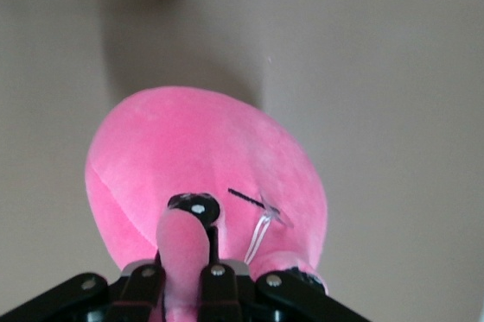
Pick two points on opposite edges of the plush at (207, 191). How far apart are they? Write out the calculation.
True size ≈ 14.8 cm
Edges: (102, 237), (303, 151)
Apparent size = √((303 - 102)² + (237 - 151)²) = 219 px
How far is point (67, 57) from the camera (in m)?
0.403
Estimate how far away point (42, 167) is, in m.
0.438
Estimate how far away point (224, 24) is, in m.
0.398
